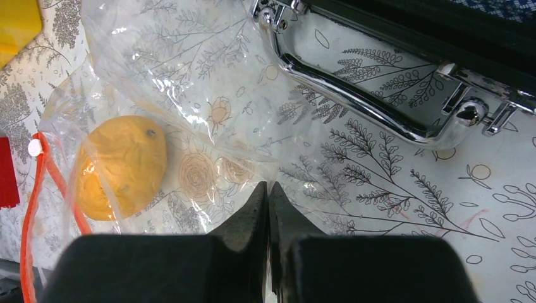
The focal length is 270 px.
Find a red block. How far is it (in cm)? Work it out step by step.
Position in the image: (10, 199)
Endpoints: (10, 149), (10, 207)
Size in pixels = 207 - 149 = 58 px
Actual size: about 8.1 cm
Depth = focal length * actual size / size in pixels = 270 * 8.1 / 58 = 37.7 cm
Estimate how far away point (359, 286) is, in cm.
3.0
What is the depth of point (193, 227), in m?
0.22
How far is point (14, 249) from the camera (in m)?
0.43
